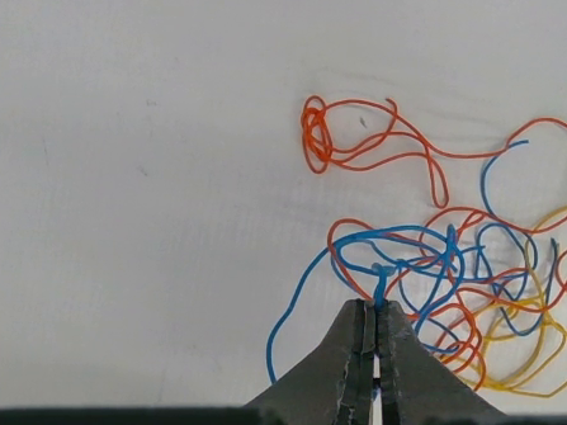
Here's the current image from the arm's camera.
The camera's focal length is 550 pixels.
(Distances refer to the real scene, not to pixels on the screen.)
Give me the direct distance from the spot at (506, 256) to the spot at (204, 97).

The direct distance between the spot at (506, 256) and the spot at (204, 97) works out to 20.4 centimetres.

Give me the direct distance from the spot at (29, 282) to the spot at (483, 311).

The direct distance between the spot at (29, 282) and the spot at (483, 311) works out to 27.2 centimetres.

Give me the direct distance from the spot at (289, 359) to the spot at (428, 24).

The direct distance between the spot at (289, 359) and the spot at (428, 24) works out to 21.7 centimetres.

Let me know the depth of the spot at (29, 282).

Looking through the camera, the spot at (29, 282) is about 35.4 centimetres away.

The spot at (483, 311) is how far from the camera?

The camera sees the spot at (483, 311) at a depth of 31.4 centimetres.

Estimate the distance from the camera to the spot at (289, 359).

From the viewpoint of this photo, the spot at (289, 359) is 32.9 centimetres away.

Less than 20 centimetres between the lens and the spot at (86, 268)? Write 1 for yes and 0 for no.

0

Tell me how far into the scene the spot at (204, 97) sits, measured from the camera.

In this image, the depth of the spot at (204, 97) is roughly 34.3 centimetres.

